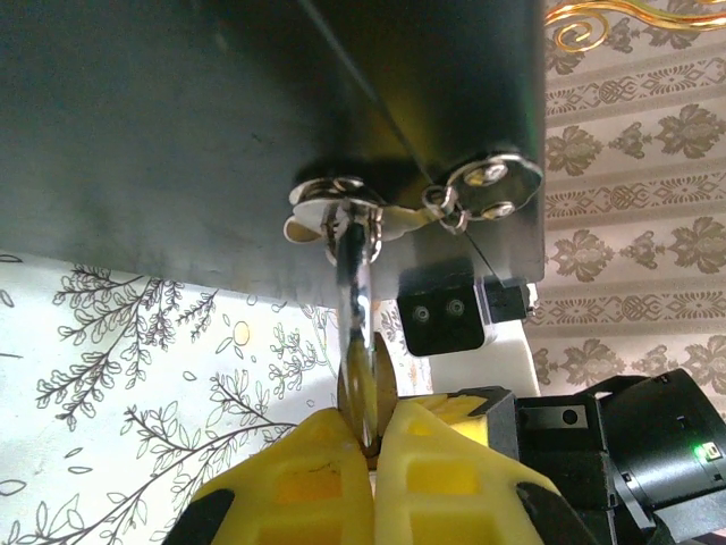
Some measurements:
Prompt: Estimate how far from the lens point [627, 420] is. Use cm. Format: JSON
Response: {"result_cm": 22.3}

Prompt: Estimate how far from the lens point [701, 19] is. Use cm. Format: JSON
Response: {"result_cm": 28.0}

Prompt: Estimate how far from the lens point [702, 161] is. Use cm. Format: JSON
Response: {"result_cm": 53.2}

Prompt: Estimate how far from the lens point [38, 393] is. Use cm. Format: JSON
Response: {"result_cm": 9.2}

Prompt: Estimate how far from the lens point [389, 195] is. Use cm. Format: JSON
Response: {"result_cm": 7.5}

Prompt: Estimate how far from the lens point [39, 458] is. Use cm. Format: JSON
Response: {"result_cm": 9.1}

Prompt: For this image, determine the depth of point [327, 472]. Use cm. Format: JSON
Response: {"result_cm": 7.1}

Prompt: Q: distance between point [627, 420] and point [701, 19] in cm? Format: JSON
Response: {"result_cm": 25.6}

